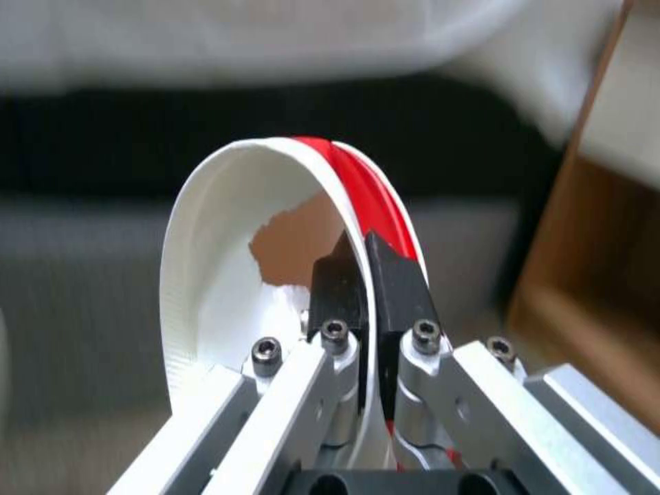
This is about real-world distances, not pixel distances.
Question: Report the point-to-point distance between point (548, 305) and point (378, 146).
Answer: about 18.6 in

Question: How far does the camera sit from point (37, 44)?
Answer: about 9.4 in

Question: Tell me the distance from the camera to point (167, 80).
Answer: about 11.1 in

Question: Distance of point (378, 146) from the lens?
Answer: about 16.1 in

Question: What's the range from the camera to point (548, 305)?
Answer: about 25.6 in

